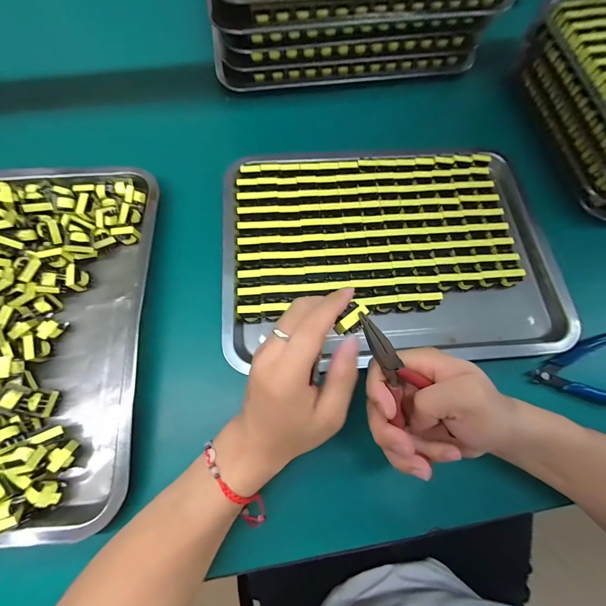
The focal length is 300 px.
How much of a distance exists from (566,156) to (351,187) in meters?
0.29

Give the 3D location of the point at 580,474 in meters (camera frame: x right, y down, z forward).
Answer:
(0.221, 0.137, 0.242)

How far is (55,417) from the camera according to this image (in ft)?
0.98

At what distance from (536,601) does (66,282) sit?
928 mm

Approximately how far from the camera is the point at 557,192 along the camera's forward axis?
1.393ft

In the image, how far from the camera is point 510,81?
468mm

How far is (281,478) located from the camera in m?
0.32

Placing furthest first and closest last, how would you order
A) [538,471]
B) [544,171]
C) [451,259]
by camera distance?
[544,171]
[451,259]
[538,471]

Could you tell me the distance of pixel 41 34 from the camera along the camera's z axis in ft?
1.82

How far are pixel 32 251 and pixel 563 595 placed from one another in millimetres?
970

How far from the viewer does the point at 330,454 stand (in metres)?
0.33

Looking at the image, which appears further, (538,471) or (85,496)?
(85,496)

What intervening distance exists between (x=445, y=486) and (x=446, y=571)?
213 mm

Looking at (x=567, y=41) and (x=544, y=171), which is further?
(x=544, y=171)

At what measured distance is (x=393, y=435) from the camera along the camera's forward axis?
21.5 centimetres

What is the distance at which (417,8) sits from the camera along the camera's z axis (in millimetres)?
388

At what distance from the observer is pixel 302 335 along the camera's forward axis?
0.20 metres

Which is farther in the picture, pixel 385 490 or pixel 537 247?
pixel 537 247

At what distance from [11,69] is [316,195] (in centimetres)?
65.2

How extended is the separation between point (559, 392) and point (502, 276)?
133 millimetres

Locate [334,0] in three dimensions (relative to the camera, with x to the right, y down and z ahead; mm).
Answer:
(39, -366, 367)

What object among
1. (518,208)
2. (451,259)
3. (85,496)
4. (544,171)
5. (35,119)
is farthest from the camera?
(35,119)

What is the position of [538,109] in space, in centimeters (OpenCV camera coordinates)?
(33.7, -27.7, 43.3)
